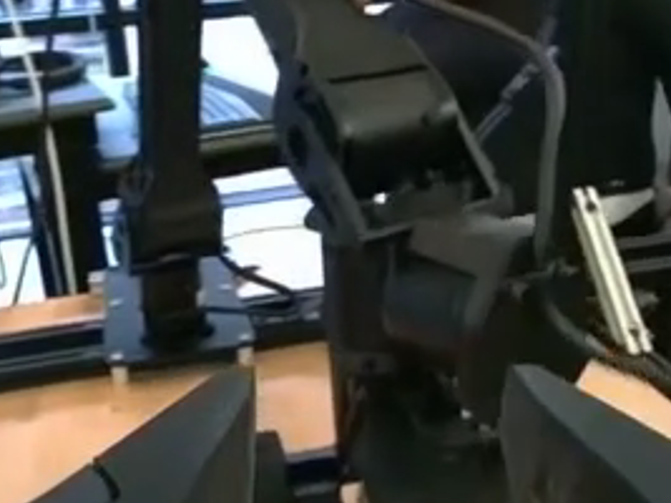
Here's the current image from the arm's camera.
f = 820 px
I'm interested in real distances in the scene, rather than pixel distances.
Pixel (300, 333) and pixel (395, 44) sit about three hundred seventy-three millimetres from each other.
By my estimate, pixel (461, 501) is three hundred sixty-three millimetres from the camera.
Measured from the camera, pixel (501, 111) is six hundred ninety-eight millimetres away.
